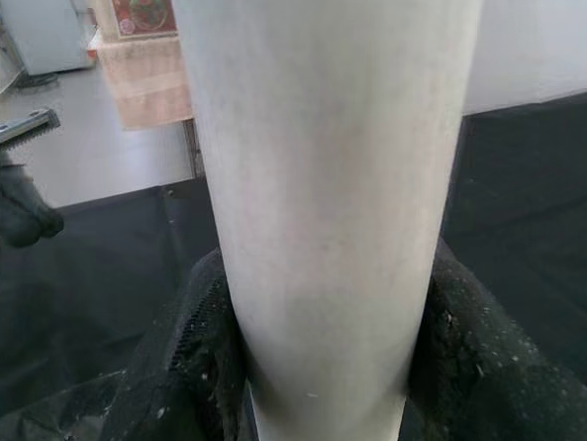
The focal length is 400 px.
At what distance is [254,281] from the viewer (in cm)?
5.9

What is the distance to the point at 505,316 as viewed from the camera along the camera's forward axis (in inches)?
2.49

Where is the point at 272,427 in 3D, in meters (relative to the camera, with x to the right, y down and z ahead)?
(-0.004, 0.040, 0.079)

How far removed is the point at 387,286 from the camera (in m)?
0.057

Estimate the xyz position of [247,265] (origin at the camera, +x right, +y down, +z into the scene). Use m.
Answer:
(-0.007, 0.006, 0.058)

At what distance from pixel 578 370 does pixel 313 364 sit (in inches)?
9.44

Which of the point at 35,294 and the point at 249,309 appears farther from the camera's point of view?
the point at 35,294

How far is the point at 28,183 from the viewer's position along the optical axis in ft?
0.694

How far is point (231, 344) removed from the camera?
0.068 metres

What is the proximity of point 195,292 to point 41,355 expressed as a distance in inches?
8.59

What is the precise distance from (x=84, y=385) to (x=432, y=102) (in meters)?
0.237

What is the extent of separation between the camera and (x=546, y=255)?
0.294 meters

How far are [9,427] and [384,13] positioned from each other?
0.833 ft

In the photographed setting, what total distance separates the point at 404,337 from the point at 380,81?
0.040m

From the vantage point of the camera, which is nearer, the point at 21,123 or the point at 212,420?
the point at 212,420

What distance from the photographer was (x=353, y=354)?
0.202 feet

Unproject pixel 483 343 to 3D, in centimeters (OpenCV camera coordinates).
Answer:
(2.8, 1.8, 5.9)

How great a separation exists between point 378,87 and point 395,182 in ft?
0.040

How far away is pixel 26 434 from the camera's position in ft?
0.651

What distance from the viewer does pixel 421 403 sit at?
72mm

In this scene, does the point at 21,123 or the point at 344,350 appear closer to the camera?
the point at 344,350
